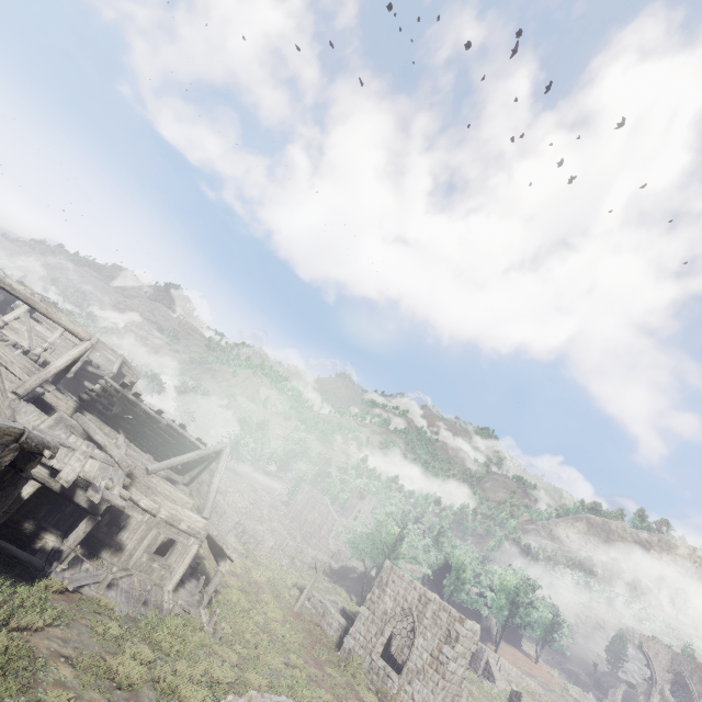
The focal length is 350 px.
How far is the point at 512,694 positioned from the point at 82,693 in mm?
33785

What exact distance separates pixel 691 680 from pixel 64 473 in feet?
204

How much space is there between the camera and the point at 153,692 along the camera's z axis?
8461 millimetres

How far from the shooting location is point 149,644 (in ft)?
36.7

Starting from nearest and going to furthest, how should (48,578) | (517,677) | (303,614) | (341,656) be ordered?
(48,578) < (341,656) < (303,614) < (517,677)

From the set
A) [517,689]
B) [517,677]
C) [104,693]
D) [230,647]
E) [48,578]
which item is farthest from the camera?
[517,677]

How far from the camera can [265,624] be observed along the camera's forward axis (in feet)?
63.8

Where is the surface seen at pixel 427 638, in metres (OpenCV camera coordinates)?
(4.13, 15.61, 19.03)

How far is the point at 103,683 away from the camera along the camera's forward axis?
8008 mm

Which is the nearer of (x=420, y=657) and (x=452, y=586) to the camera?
(x=420, y=657)

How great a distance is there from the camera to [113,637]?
10.3 metres

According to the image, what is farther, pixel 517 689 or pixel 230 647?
pixel 517 689

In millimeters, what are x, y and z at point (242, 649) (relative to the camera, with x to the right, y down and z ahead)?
(-4773, 13206, 15508)

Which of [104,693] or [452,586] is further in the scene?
[452,586]

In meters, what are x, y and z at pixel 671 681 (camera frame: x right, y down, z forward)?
(35.99, 37.10, 39.38)

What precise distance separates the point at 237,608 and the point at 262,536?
54.2 feet

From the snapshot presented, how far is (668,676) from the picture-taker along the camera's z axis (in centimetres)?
3978

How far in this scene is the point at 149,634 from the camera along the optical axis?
11.6 meters

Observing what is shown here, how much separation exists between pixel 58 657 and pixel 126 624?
3.72 m

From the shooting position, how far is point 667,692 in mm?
39062

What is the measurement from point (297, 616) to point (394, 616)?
6.93 meters

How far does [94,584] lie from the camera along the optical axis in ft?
41.7

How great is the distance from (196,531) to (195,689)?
7.97 m
